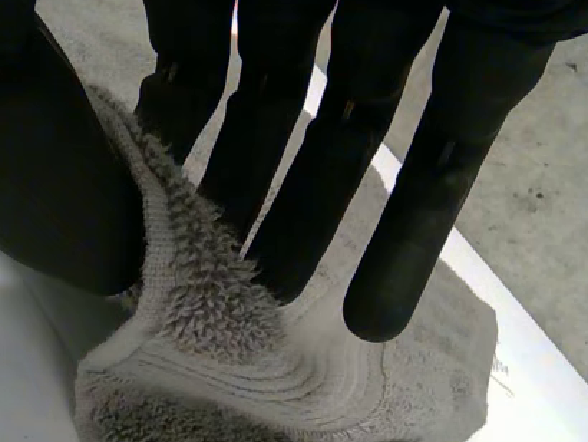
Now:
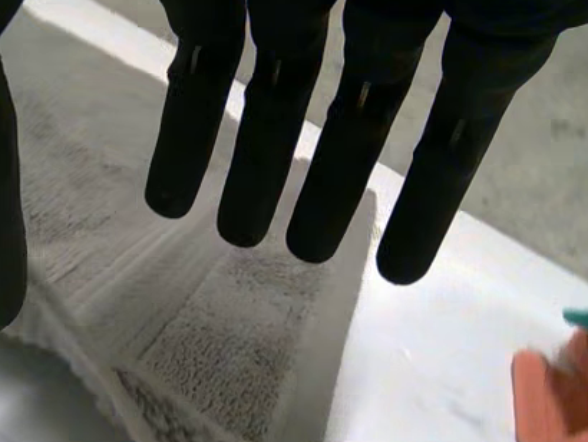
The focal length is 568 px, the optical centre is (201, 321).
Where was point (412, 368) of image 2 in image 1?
out of view
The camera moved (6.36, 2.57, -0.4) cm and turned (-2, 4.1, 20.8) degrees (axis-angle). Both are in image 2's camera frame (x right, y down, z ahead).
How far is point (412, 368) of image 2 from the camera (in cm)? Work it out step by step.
Same point in image 1: out of view, so can't triangulate
Depth ≈ 26.8 cm
